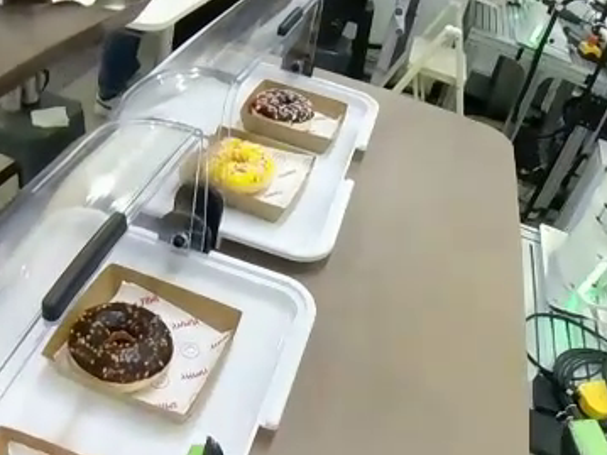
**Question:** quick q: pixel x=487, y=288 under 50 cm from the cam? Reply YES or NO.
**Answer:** NO

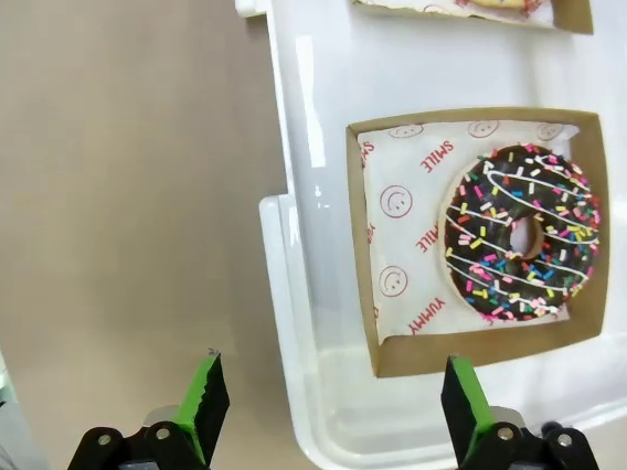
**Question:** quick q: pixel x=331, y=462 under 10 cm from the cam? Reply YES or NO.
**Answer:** NO

